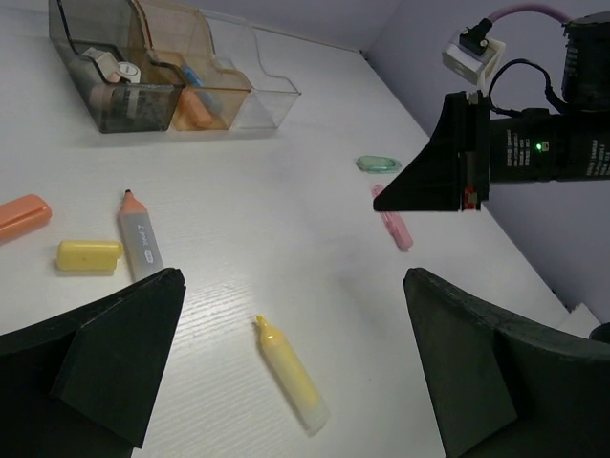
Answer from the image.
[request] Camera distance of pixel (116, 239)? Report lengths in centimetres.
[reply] 31.3 centimetres
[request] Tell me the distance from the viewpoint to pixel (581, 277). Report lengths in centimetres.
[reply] 67.6 centimetres
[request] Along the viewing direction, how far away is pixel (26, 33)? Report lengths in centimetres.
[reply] 40.2 centimetres
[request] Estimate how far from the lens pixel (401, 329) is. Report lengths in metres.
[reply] 0.417 metres
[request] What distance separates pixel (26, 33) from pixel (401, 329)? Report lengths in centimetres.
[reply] 51.8 centimetres
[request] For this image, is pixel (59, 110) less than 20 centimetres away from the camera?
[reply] No
